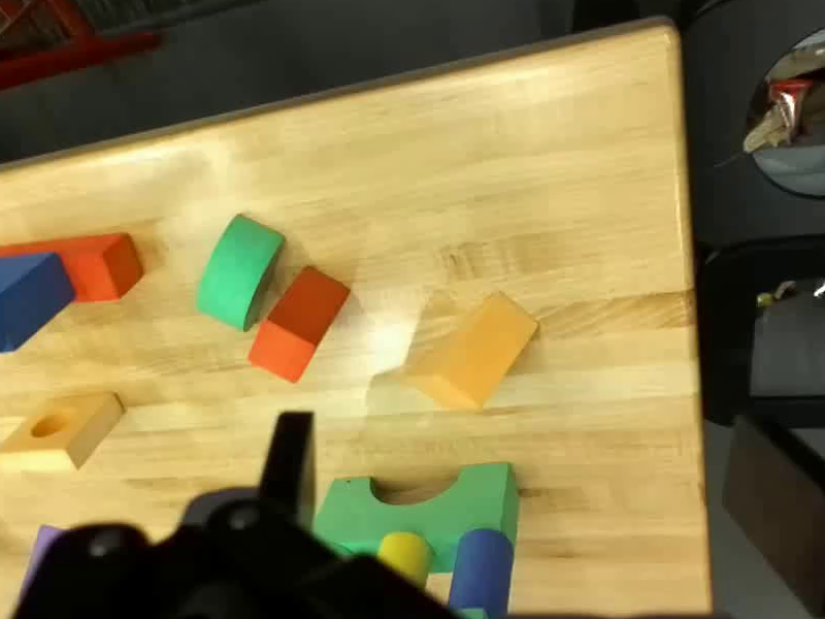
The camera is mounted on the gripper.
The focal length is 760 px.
If the aim is to nudge the green block at pixel (239, 267) so it ends up nearer the blue block at pixel (19, 288), should the gripper contact the green block at pixel (239, 267) on its right or left side from the camera's perspective? Right.
Compared with panning right, does panning the camera left carry more or less chance of the blue block at pixel (19, 288) blocking the middle of the view? More.
